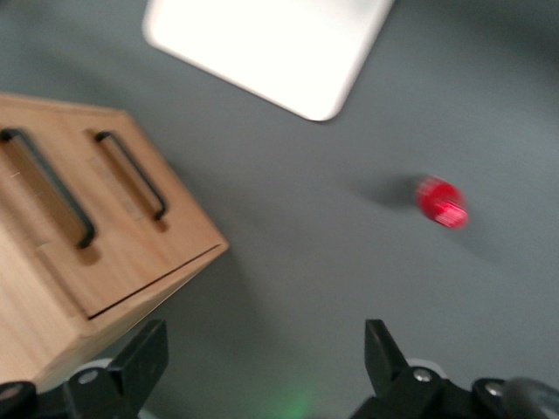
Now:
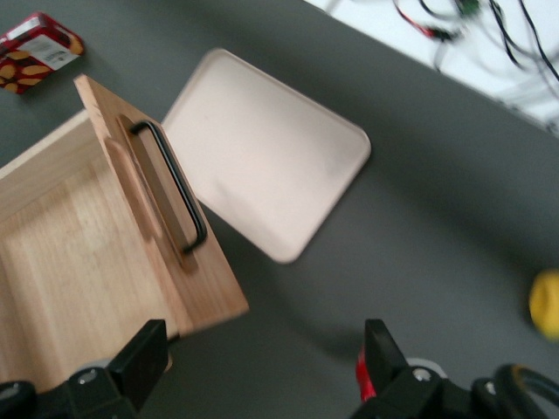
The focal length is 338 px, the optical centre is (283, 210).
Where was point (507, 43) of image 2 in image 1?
out of view
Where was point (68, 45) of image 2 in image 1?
out of view
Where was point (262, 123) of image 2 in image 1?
out of view
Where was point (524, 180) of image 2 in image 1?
out of view
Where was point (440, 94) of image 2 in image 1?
out of view
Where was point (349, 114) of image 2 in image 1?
out of view
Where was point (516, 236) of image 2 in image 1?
out of view
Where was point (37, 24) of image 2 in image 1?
out of view
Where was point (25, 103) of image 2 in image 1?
out of view
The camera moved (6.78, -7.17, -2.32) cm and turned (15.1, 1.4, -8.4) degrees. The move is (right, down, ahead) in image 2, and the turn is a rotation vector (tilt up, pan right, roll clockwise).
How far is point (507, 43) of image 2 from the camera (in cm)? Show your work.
In image 1: out of view, so can't triangulate
Depth ≈ 52.9 cm
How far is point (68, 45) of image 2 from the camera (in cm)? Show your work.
In image 1: out of view, so can't triangulate
Depth ≈ 73.3 cm
